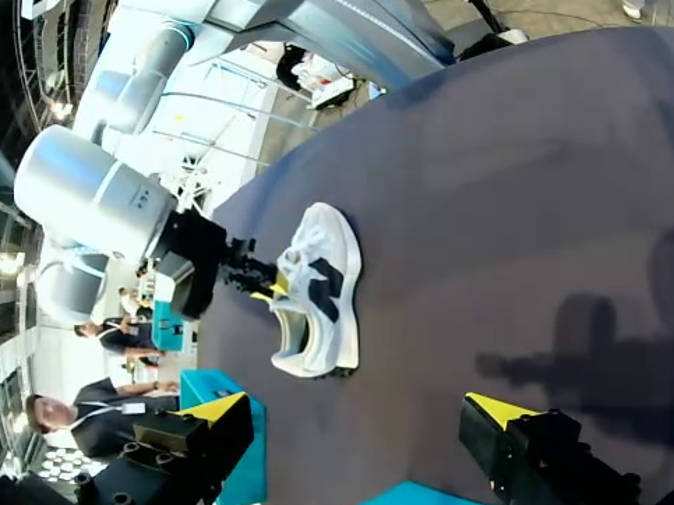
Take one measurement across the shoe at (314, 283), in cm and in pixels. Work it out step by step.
Real span ≈ 27.2 cm
Edges: (312, 377), (317, 204)
Span in pixels = √((317 - 312)² + (377 - 204)²) = 173 px
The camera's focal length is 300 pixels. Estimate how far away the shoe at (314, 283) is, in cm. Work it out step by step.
Depth = focal length · real span / span in pixels = 300 · 27.2 / 173 = 47.2 cm
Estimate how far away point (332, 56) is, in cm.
68.4
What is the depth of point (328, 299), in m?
0.436
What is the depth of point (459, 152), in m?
0.360
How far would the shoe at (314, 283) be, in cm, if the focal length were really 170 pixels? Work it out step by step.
Depth = focal length · real span / span in pixels = 170 · 27.2 / 173 = 26.7 cm
